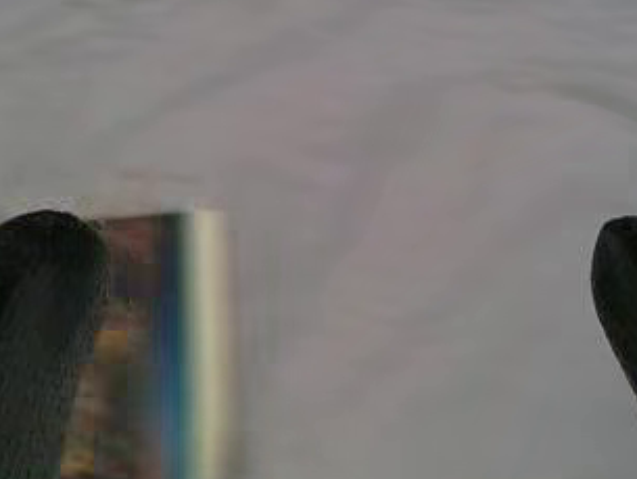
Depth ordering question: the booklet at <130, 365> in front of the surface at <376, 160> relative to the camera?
Yes
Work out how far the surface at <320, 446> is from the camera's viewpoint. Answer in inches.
15.3 inches
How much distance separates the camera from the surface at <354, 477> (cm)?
37.8 centimeters
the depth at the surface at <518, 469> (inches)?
14.9 inches
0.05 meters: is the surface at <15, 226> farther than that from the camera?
Yes
